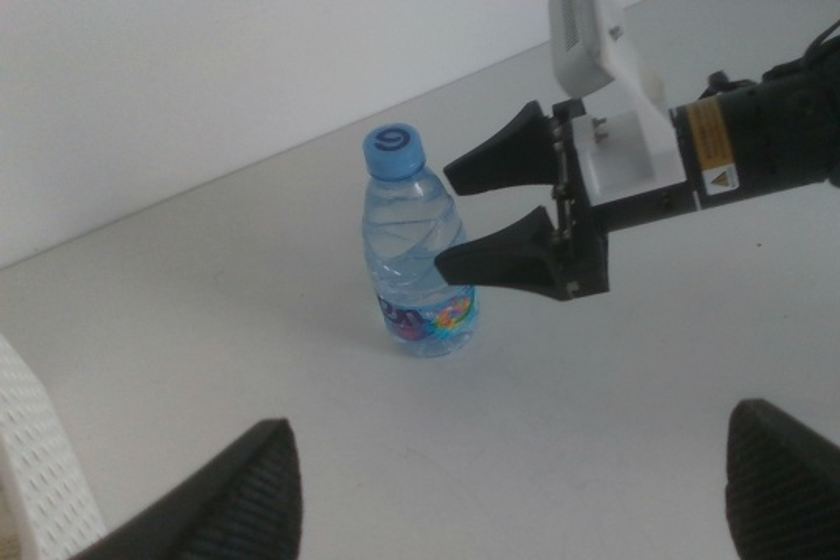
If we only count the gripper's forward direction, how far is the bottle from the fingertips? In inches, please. 11.7 inches.
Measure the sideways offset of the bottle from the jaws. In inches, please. Left: 2.0 inches.
